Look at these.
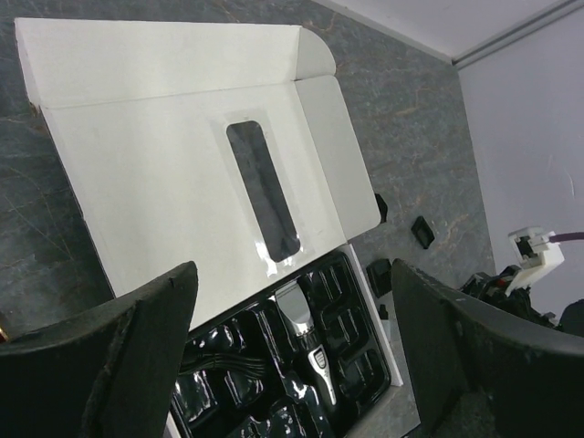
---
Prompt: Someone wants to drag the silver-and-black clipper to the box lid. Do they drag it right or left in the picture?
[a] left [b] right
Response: a

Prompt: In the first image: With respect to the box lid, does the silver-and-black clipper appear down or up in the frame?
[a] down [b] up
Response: a

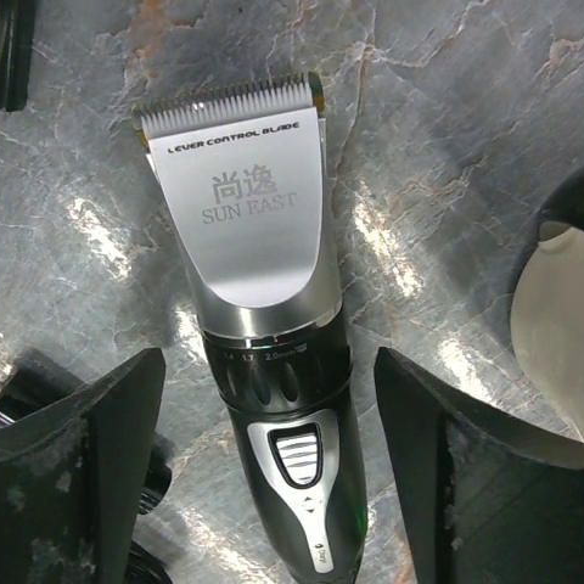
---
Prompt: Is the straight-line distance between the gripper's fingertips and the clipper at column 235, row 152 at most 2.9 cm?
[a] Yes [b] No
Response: b

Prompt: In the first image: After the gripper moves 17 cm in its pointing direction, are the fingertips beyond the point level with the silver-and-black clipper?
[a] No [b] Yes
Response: b

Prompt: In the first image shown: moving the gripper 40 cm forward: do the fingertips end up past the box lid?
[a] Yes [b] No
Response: a

